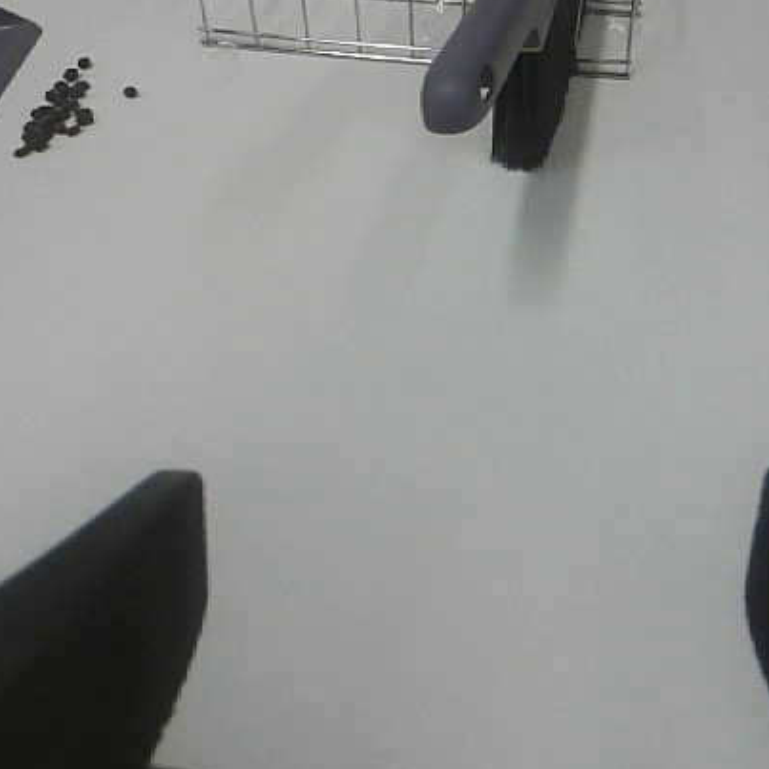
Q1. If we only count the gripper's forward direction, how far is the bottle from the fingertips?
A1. Not in frame

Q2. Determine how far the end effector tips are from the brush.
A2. 35.7 cm

